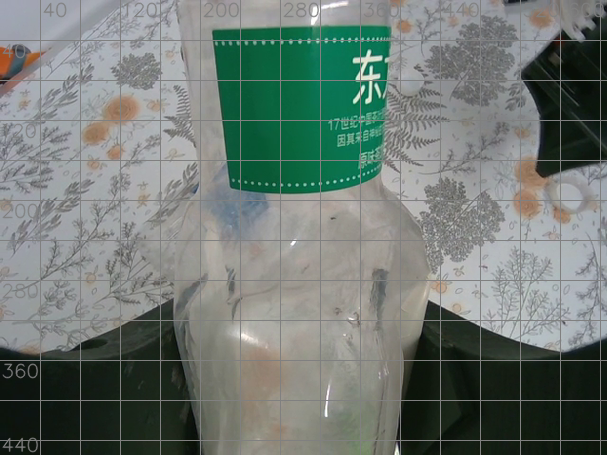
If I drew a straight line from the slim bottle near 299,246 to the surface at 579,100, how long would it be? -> The surface at 579,100 lies at a distance from the slim bottle near 299,246 of about 32.1 cm.
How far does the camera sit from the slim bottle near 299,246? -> Looking through the camera, the slim bottle near 299,246 is about 7.3 cm away.
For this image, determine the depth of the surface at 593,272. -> The distance between the lens and the surface at 593,272 is 38.2 cm.
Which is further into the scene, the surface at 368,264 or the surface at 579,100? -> Comparing the surface at 368,264 with the surface at 579,100, the object at greater depth is the surface at 579,100.
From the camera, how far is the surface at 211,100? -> Looking through the camera, the surface at 211,100 is about 6.6 cm away.
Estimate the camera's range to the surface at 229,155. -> The distance between the camera and the surface at 229,155 comes out to 6.9 cm.
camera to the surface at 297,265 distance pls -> From the viewpoint of this photo, the surface at 297,265 is 7.5 cm away.
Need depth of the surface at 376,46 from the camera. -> The surface at 376,46 has a depth from the camera of 6.2 cm.
